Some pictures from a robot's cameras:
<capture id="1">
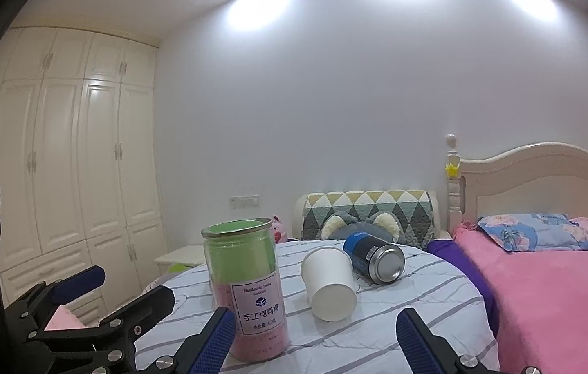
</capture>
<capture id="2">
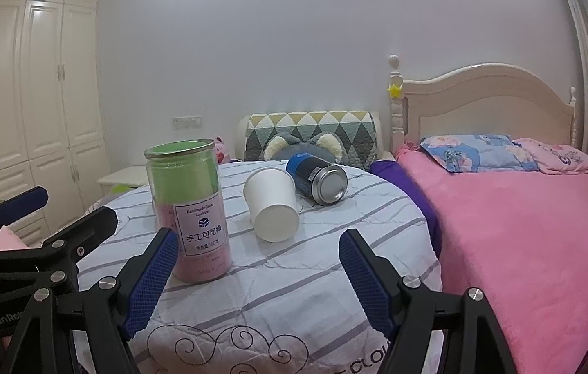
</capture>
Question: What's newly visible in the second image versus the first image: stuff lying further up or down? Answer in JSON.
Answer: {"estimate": "down"}

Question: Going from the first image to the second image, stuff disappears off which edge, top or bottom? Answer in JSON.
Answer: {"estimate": "top"}

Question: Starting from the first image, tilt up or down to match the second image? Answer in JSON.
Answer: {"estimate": "down"}

